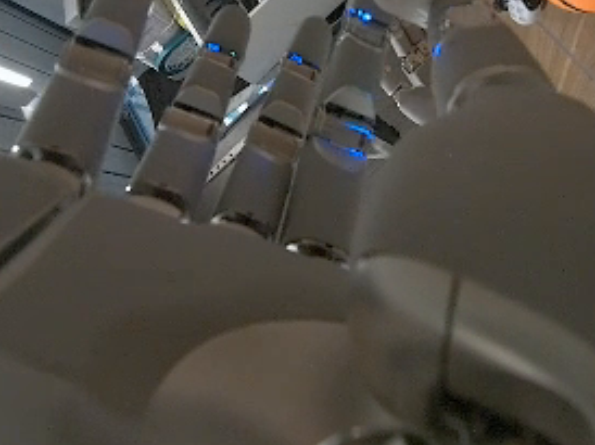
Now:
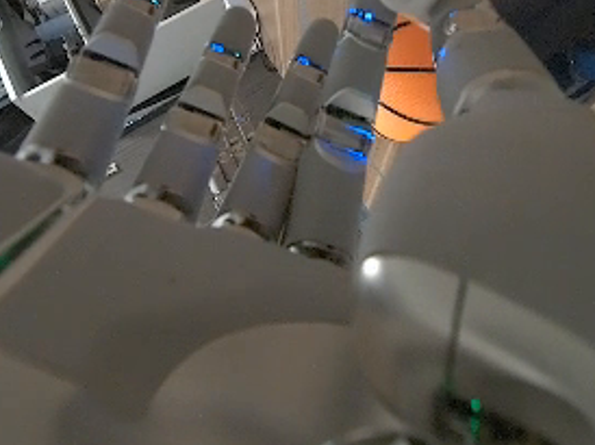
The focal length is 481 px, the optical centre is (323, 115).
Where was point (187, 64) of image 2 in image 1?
out of view
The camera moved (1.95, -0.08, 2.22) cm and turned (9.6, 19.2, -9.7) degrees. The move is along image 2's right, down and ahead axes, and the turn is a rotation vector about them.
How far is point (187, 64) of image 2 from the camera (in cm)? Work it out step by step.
In image 1: out of view, so can't triangulate
Estimated depth: about 221.7 cm
